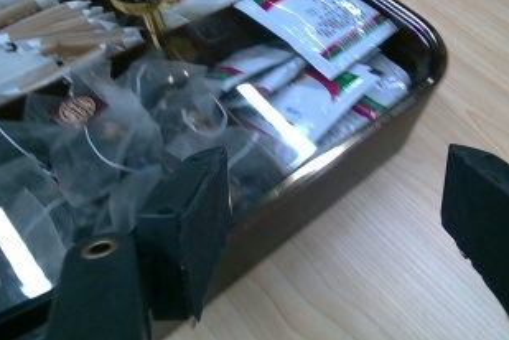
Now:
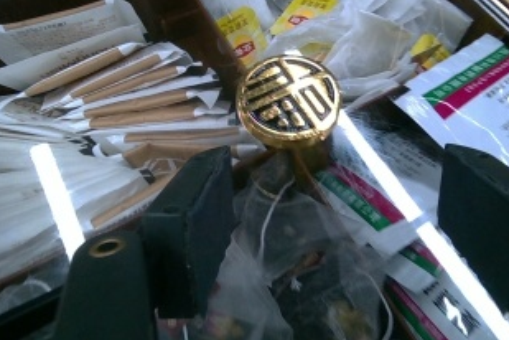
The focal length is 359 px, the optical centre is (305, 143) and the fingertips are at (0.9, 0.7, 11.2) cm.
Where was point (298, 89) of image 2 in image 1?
out of view
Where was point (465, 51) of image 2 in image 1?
out of view
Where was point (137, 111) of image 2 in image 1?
[51, 34]
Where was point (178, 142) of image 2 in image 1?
[81, 41]
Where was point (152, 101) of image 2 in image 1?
[62, 26]
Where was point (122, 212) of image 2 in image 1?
[41, 81]
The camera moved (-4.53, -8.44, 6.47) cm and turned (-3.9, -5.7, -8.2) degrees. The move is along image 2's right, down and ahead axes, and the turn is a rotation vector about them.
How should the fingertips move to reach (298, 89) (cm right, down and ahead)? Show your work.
Match in image 1: out of view, so can't triangulate
Estimated depth ≈ 11.4 cm
Right of the camera = (x - centre x) · depth / focal length = (298 - 305) · 11.4 / 359 = -0.2 cm
Down from the camera = (y - centre y) · depth / focal length = (89 - 143) · 11.4 / 359 = -1.7 cm
Offset = (right, down, depth) - fingertips = (-0.2, -1.7, 11.4) - (0.9, 0.7, 11.2) = (-1.1, -2.4, 0.2) cm
Would closing now pinch that exact spot? no
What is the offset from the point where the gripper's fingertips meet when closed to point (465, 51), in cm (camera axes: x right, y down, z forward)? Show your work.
Match in image 1: out of view, so can't triangulate
Estimated depth ≈ 16.5 cm
Right of the camera = (x - centre x) · depth / focal length = (465 - 305) · 16.5 / 359 = 7.4 cm
Down from the camera = (y - centre y) · depth / focal length = (51 - 143) · 16.5 / 359 = -4.2 cm
Offset = (right, down, depth) - fingertips = (7.4, -4.2, 16.5) - (0.9, 0.7, 11.2) = (6.5, -4.9, 5.3) cm
Would closing now pinch that exact spot? no
